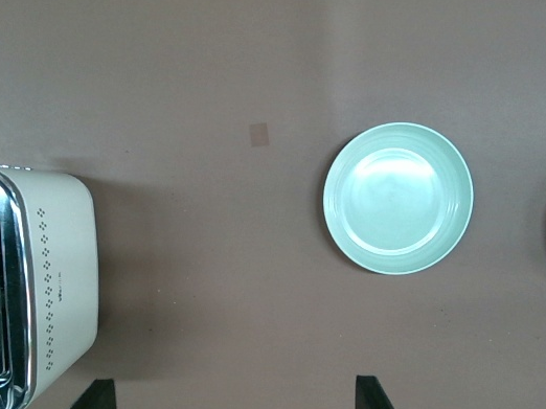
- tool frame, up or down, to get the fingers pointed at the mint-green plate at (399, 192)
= up
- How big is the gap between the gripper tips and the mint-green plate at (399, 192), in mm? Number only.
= 442
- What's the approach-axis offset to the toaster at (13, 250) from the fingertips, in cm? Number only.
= 20.4
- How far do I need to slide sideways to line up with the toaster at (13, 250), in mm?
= 218 left
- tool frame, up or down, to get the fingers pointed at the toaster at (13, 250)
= up
